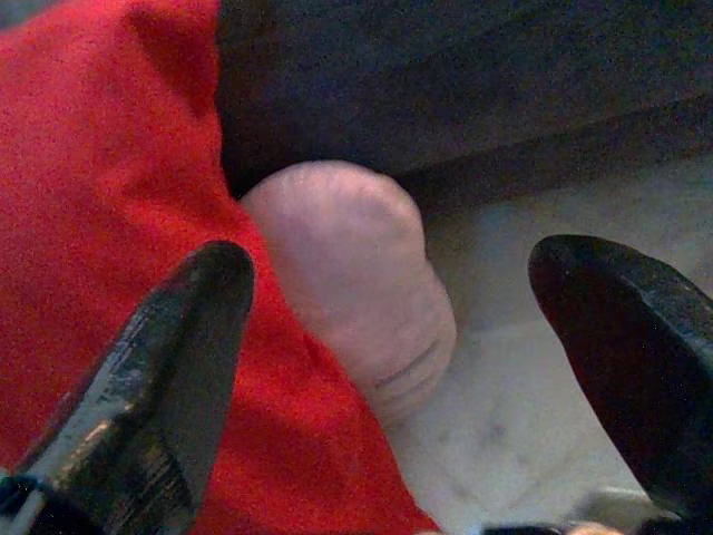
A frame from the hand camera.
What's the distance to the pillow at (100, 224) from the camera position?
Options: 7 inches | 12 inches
7 inches

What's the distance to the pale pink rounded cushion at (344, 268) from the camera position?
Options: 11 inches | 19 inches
11 inches

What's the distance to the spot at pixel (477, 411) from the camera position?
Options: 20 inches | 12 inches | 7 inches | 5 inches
20 inches

